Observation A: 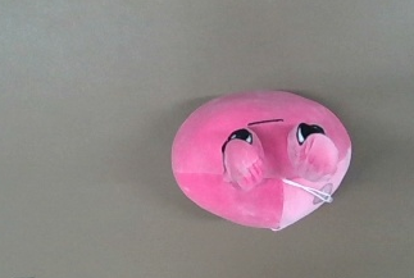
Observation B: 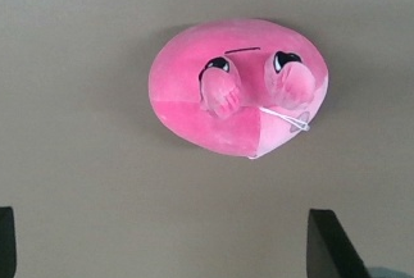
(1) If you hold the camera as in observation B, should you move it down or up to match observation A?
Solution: Up
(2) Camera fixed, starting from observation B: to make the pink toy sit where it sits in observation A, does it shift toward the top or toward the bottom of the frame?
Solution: Toward the bottom
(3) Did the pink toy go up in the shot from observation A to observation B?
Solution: Yes
